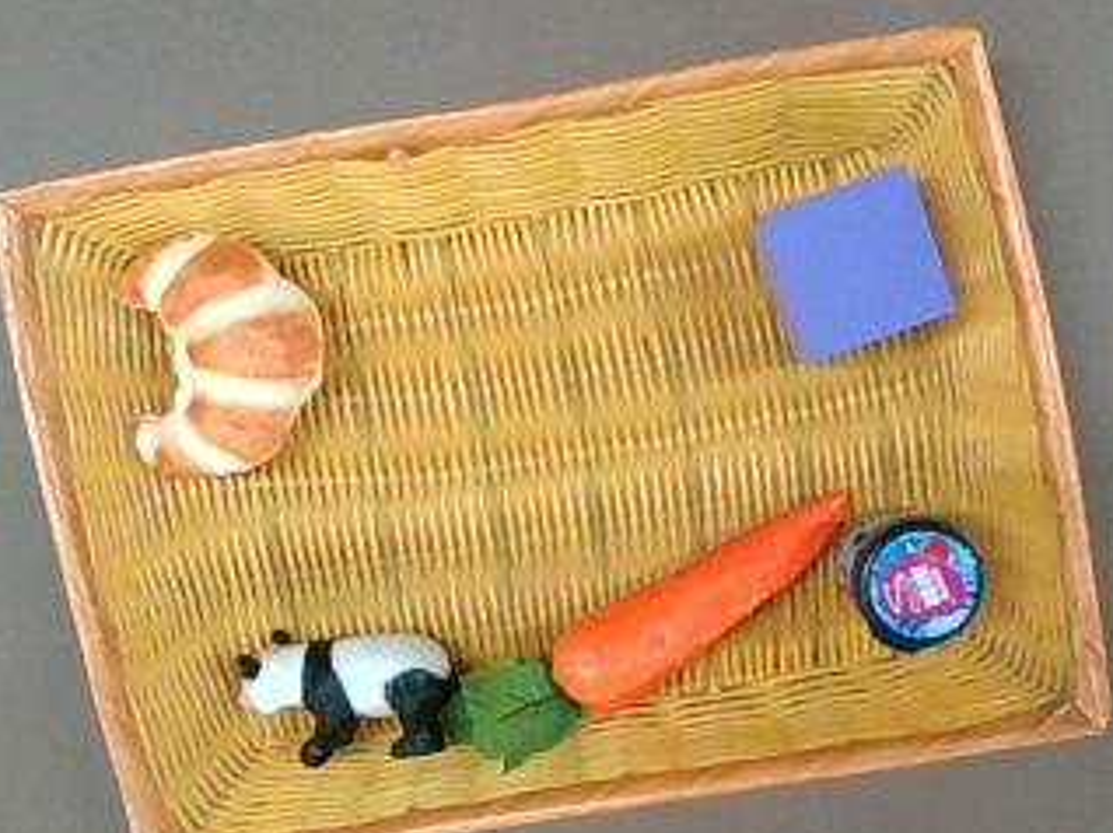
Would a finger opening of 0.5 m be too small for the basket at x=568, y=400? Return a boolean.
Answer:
false
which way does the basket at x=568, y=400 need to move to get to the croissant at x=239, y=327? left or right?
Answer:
left
